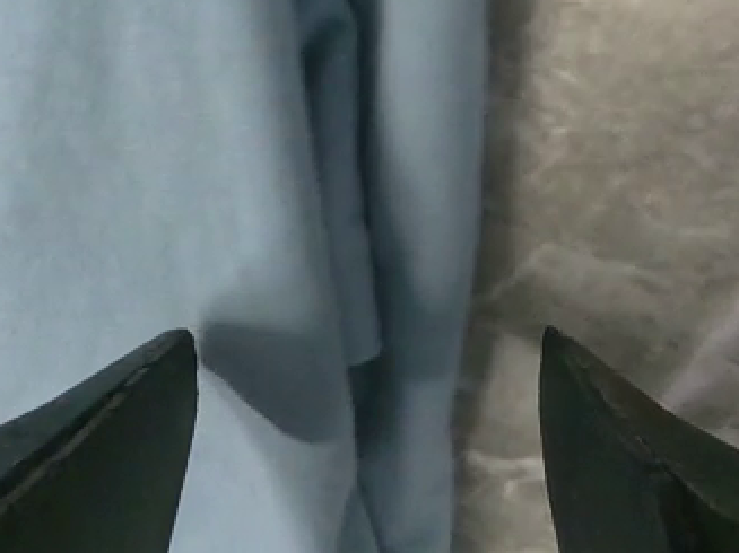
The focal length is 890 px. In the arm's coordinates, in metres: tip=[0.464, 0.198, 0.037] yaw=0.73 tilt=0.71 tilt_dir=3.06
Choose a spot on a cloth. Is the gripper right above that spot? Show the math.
Cloth: at (68, 19)
Going straight down, the gripper lands at: (364, 351)
Gap right in the image ≈ -0.052 m
Gap up in the image ≈ 0.052 m
Image right, in the arm's axes = (cos(yaw), sin(yaw)) = (cos(0.73), sin(0.73)) = (0.745, 0.667)
Image up, in the arm's axes = (-sin(yaw), cos(yaw)) = (-0.667, 0.745)
Move = gap right · image right + gap up · image up = -0.052 · (0.745, 0.667) + 0.052 · (-0.667, 0.745) = (-0.073, 0.004) m
Target = tip + move = (0.464, 0.198) + (-0.073, 0.004) = (0.391, 0.202) m
Distance to move = √((-0.073)² + 0.004²) = 0.073 m
Lined up (within 0.02 m)? 0.073 ≥ 0.02, so no
